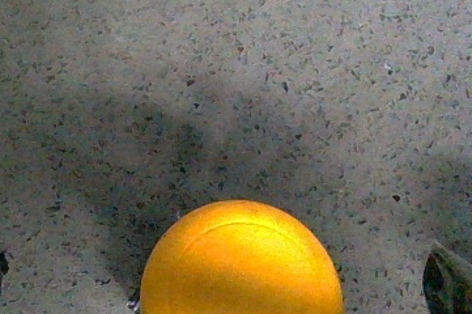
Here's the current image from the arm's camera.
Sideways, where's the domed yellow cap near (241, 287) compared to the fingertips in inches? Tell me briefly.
Roughly 0.2 in to the right.
